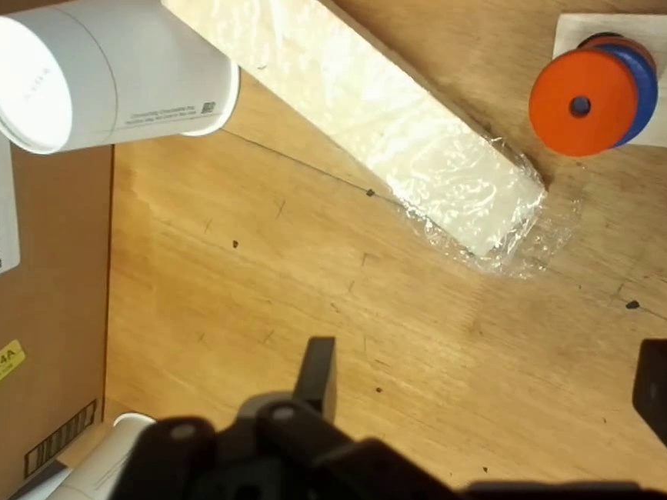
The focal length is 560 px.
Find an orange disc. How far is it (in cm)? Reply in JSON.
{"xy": [582, 95], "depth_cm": 20.3}
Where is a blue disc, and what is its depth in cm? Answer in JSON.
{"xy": [644, 74], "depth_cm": 20.2}
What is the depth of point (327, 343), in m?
0.148
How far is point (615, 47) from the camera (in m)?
0.206
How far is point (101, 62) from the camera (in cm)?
25.8
